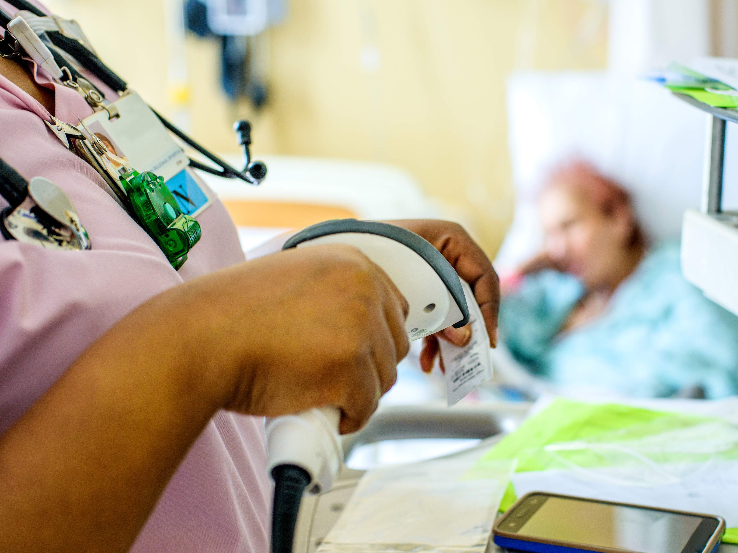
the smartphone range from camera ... 71.4 centimeters.
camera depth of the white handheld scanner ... 63.8 centimeters.
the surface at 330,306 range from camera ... 54.1 centimeters.
